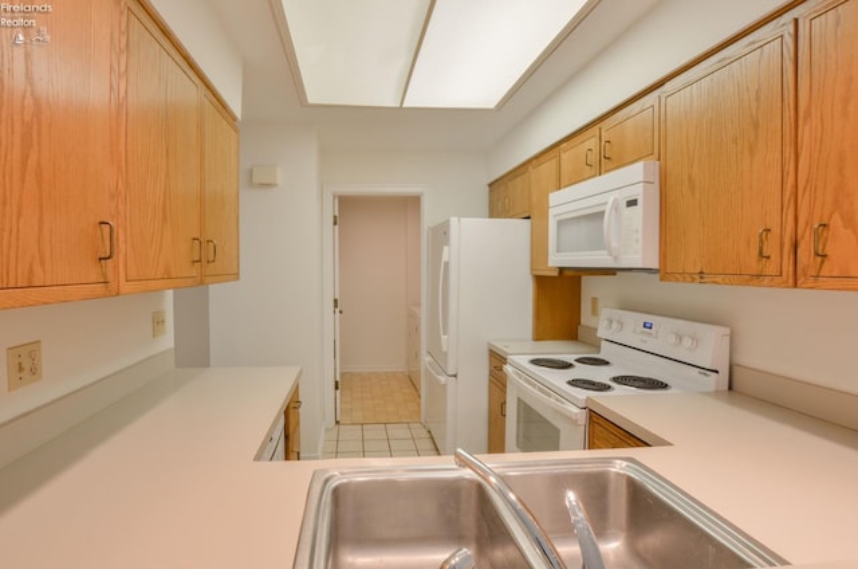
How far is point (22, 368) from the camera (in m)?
1.190
